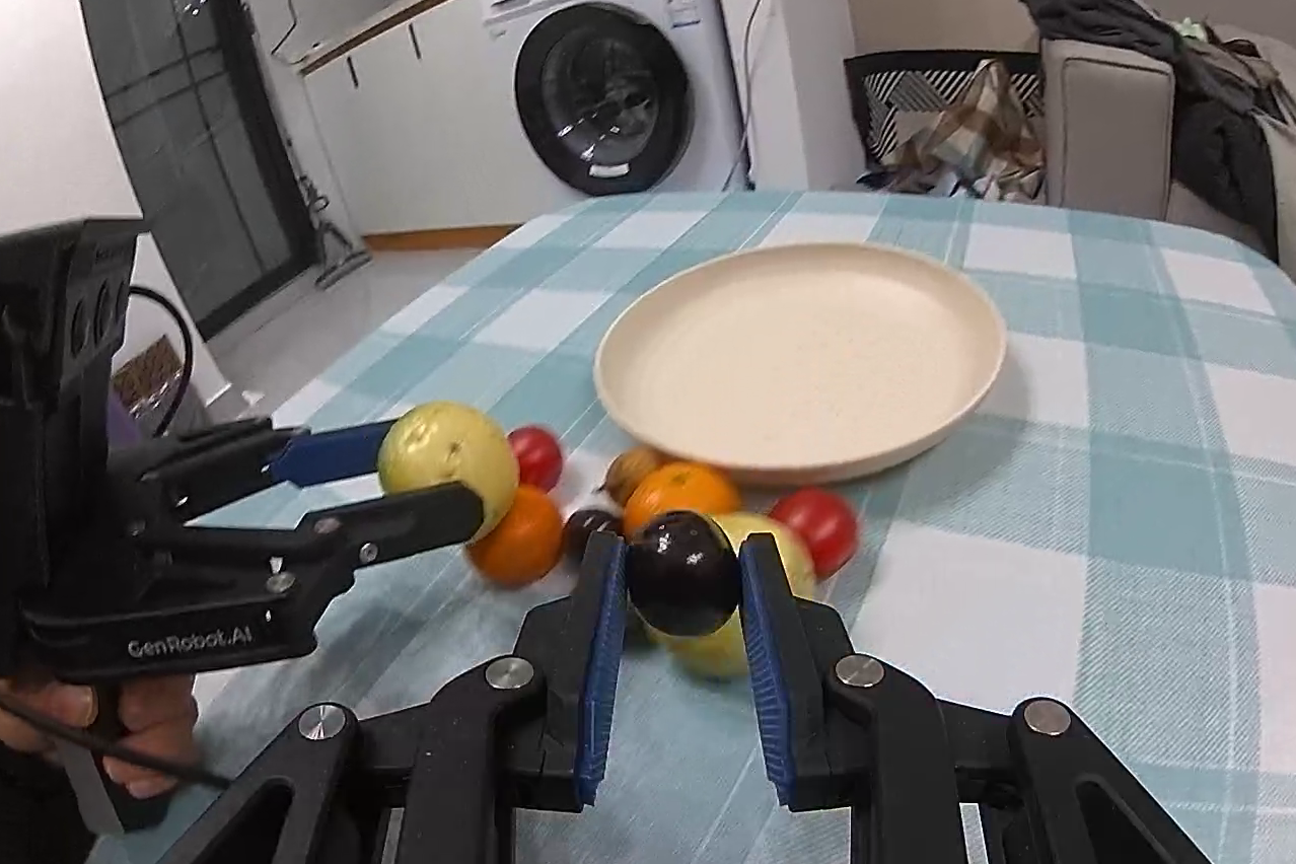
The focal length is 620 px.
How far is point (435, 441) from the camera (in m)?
0.181
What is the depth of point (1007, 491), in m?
0.218
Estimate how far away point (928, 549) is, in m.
0.206
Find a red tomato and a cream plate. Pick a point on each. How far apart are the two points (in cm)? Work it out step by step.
Red tomato: at (815, 514), depth ~ 19.7 cm
Cream plate: at (815, 363), depth ~ 30.4 cm
Gap across the image ~ 6.1 cm
Depth gap = 30.4 - 19.7 = 10.7 cm
Distance = sqrt(gap across the image**2 + depth gap**2) = sqrt(6.1**2 + 10.7**2) = 12.3 cm
